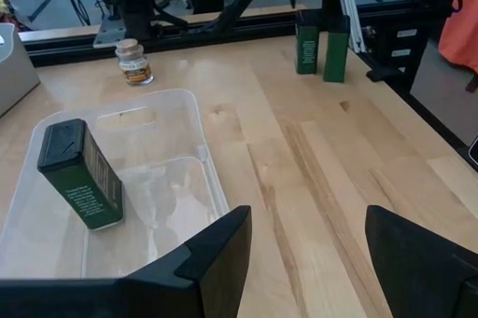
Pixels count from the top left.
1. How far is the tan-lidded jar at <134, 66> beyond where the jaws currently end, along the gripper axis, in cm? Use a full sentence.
In the gripper's forward direction, the gap from the tips to the tan-lidded jar at <134, 66> measures 37.8 cm.
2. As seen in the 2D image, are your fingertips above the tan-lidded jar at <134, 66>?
No.
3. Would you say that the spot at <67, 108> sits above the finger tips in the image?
Yes.
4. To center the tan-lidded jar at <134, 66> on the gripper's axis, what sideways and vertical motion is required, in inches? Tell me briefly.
You'd move 9.0 in left and 1.9 in up.
